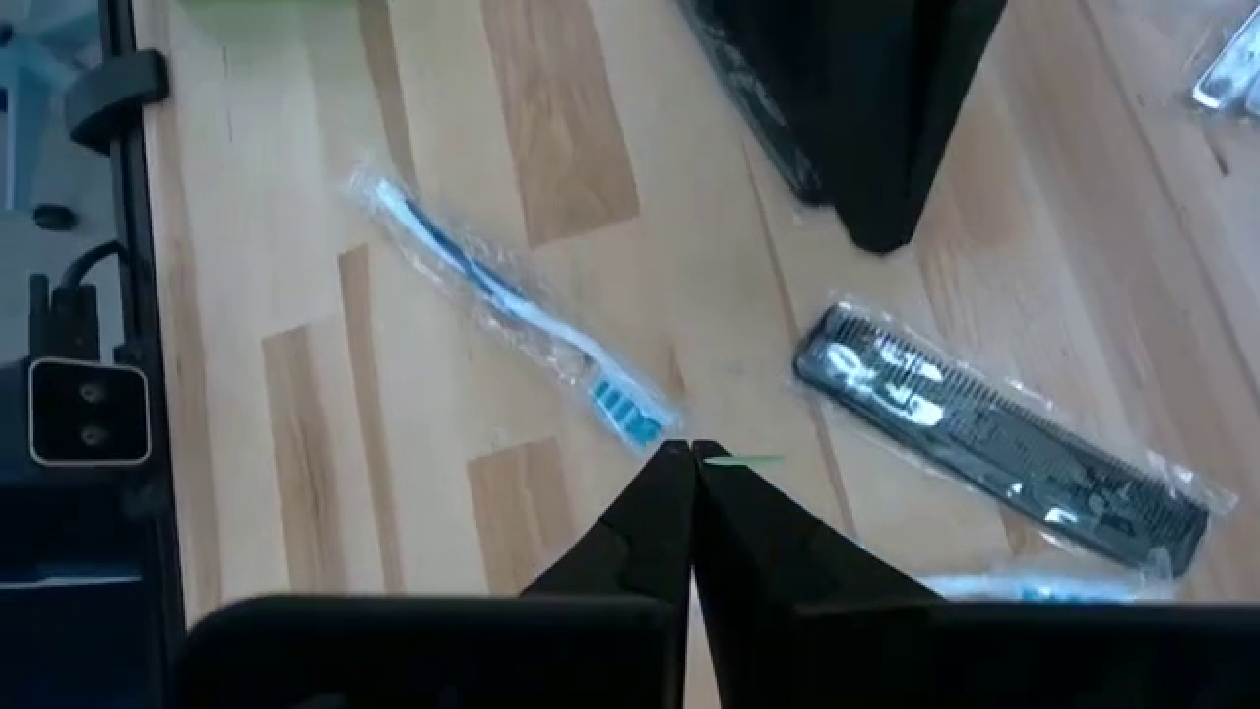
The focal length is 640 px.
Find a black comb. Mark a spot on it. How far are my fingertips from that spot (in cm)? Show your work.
Where the fingertips would meet: pixel (693, 467), depth: about 10.9 cm
Black comb: pixel (1060, 481), depth: about 19.6 cm
Ahead = object depth - fingertip depth = 19.6 - 10.9 = 8.7 cm
Right of the fingertips: about 12.2 cm
Down from the fingertips: about 2.0 cm
Straight-line distance = sqrt(ahead^2 + right^2 + down^2) = sqrt(8.7^2 + 12.2^2 + 2.0^2) = 15.1 cm
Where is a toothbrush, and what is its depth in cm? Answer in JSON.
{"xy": [632, 412], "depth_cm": 23.1}
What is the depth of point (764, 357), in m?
0.225
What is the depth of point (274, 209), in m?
0.288
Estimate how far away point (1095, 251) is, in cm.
20.4
